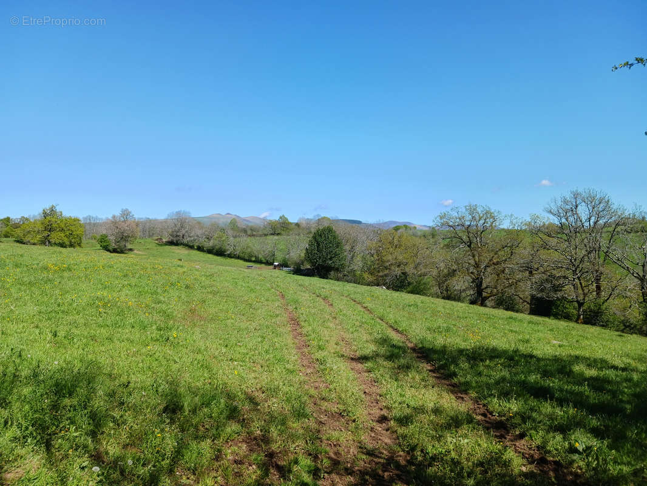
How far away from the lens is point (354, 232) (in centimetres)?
7531

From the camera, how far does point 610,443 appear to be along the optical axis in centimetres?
550

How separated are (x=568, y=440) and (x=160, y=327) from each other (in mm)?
11513

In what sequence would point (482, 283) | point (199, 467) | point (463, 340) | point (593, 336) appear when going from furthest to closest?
point (482, 283), point (593, 336), point (463, 340), point (199, 467)

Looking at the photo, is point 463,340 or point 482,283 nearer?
point 463,340

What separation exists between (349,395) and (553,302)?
3761 cm

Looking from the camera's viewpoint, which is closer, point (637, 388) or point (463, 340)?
point (637, 388)

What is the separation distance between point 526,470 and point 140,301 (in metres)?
13.6

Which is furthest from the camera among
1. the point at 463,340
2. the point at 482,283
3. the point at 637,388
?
the point at 482,283

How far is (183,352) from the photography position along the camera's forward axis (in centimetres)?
842

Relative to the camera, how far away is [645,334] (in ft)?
92.7

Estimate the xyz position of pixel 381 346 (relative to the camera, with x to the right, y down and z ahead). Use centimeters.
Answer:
(241, 431, 1200)

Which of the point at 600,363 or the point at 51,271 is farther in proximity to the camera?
the point at 51,271

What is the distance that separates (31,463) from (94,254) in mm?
25729

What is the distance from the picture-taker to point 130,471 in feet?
13.7

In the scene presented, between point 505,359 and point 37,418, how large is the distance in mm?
12478

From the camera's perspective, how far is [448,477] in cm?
495

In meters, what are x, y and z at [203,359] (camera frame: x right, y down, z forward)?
(-3.40, 3.32, 8.18)

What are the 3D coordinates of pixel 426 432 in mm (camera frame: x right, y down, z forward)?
(2214, 4069, 6203)

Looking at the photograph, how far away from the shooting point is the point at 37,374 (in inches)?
217

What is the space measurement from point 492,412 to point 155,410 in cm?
759

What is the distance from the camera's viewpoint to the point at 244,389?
23.3ft

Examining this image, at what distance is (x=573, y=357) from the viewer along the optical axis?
10625 mm
